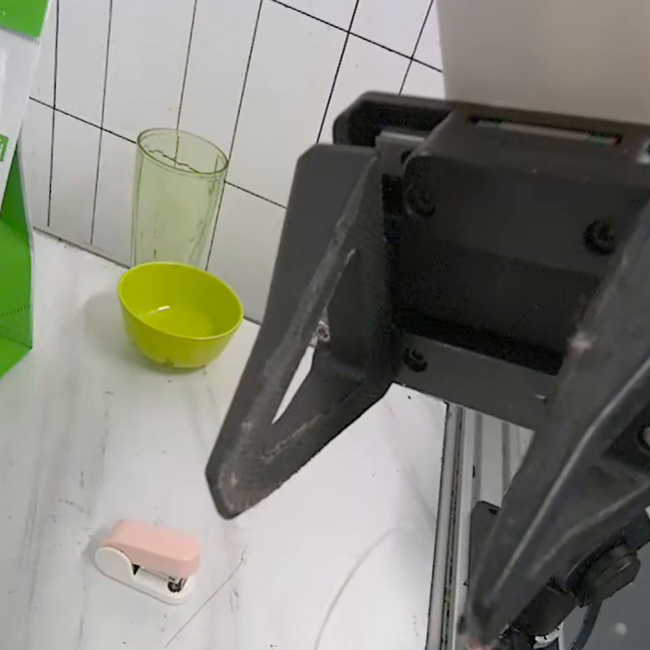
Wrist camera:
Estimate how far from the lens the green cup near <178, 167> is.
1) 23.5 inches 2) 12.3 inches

1

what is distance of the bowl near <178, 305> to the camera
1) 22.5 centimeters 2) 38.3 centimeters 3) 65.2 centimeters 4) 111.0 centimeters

3

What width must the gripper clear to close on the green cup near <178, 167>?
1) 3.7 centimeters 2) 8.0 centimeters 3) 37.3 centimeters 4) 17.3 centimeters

2

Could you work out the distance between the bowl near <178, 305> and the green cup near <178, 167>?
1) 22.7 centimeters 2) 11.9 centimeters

2

